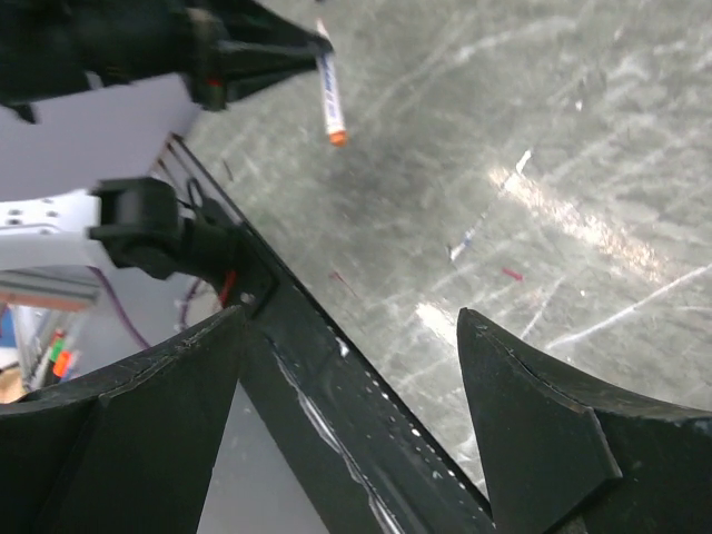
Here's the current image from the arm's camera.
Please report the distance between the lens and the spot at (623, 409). 6.6 centimetres
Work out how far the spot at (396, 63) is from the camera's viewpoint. 43.5 centimetres
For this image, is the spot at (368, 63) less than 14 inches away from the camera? no
